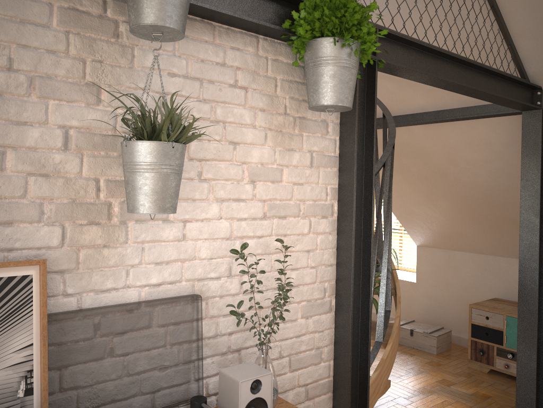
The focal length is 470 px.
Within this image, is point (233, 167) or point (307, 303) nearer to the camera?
point (233, 167)

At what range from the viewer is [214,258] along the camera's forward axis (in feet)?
5.63

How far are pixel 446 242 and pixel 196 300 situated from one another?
14.7 ft

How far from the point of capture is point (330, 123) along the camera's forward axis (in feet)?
6.84

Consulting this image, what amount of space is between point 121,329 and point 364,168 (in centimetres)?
125

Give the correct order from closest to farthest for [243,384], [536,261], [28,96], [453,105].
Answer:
1. [28,96]
2. [243,384]
3. [536,261]
4. [453,105]

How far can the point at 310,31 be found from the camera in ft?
5.65

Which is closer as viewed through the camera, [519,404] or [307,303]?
[307,303]

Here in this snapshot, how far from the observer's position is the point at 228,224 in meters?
1.75

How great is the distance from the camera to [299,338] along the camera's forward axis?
1982mm

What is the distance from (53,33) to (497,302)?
16.1 feet

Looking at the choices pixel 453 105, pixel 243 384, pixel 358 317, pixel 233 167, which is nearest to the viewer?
pixel 243 384

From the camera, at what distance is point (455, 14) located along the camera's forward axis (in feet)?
10.4

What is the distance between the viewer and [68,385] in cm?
138

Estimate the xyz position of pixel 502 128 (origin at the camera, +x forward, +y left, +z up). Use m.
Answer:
(3.71, -1.82, 0.44)

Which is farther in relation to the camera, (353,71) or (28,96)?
(353,71)

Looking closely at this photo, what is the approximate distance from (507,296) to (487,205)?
1203 mm

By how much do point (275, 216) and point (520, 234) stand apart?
2.27 m

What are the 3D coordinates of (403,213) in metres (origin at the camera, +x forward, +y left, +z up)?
(5.51, -1.55, -0.35)

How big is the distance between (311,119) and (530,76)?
80.9 inches

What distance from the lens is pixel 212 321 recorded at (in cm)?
171

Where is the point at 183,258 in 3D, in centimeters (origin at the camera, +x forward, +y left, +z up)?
(164, 31, -26)

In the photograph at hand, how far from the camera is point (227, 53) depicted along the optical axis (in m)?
1.74
